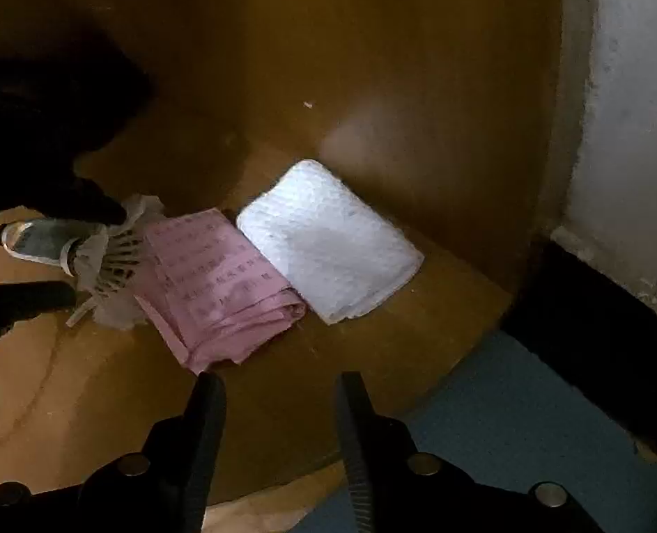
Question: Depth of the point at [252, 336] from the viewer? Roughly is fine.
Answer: 18 centimeters

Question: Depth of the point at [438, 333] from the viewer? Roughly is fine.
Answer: 17 centimeters

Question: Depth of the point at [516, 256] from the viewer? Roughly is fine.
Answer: 15 centimeters

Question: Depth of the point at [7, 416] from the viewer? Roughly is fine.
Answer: 21 centimeters

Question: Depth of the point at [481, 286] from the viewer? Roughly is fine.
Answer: 18 centimeters

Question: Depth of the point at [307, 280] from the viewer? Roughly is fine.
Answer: 19 centimeters

